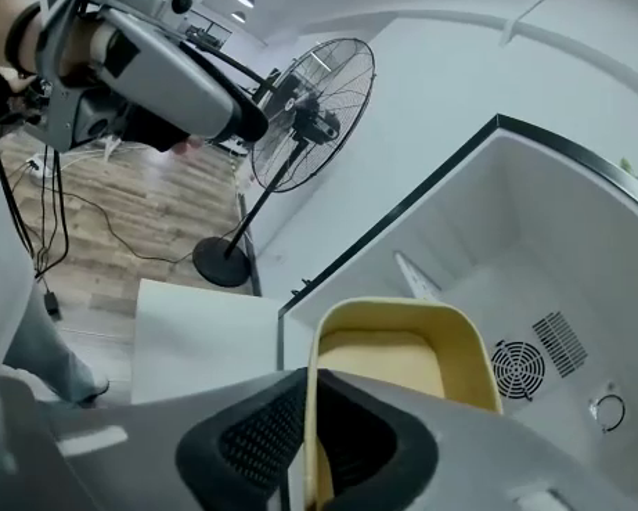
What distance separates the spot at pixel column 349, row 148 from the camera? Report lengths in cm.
Somewhere near 104.9 cm.

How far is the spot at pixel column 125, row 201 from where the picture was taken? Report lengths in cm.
Depth: 104.4 cm.

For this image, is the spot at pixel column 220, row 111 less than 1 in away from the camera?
No.

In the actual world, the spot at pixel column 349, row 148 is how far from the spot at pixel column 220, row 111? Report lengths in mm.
About 1117 mm apart.

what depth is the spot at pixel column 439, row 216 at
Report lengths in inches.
The depth is 9.5 in.

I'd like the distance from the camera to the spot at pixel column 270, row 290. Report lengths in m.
1.196 m.

